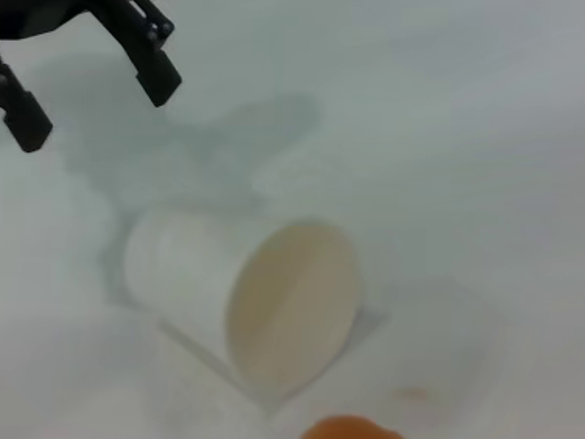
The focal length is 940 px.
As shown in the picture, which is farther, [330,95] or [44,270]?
[330,95]

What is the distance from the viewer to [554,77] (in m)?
0.598

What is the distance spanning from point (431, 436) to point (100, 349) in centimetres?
15.9

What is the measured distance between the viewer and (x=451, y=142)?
549 millimetres

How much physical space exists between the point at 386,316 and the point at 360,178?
0.385 feet

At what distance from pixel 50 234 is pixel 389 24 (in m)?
0.308

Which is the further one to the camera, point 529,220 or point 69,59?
point 69,59

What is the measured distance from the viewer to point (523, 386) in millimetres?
391

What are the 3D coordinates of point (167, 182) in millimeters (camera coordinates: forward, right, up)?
(550, -73, 21)

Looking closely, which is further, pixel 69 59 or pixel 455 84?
pixel 69 59

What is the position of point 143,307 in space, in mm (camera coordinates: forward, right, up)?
(456, -72, -43)

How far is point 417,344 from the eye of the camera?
418 millimetres

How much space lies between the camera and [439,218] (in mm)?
491

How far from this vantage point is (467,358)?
40.7cm

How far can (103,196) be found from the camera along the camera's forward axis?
54.5cm

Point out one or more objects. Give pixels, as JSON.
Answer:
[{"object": "white cup", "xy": [248, 293]}]

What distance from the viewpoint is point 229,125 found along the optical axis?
0.597m

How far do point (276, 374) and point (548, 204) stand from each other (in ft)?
0.583
